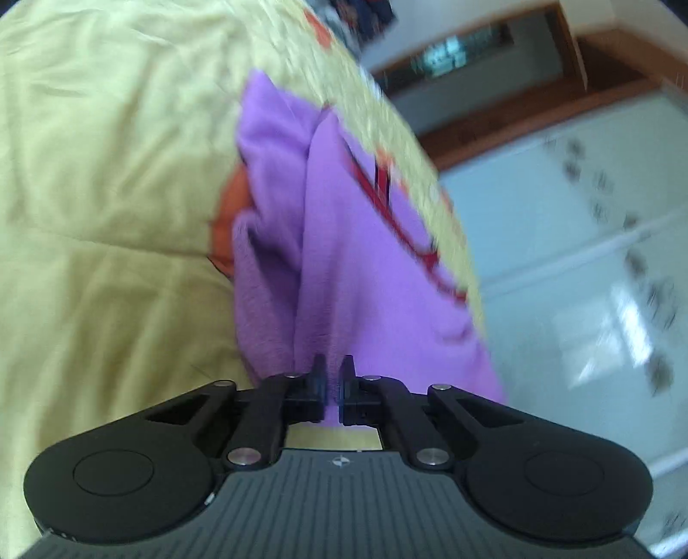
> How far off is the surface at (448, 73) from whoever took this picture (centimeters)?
Approximately 322 centimeters
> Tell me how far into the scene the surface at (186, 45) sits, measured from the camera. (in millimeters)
Approximately 158 millimeters
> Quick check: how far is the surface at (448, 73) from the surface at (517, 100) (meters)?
Approximately 1.57 meters
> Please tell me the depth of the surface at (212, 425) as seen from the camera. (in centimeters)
Approximately 7 centimeters
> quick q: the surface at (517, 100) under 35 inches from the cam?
No
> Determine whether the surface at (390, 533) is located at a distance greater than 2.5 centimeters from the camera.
Yes
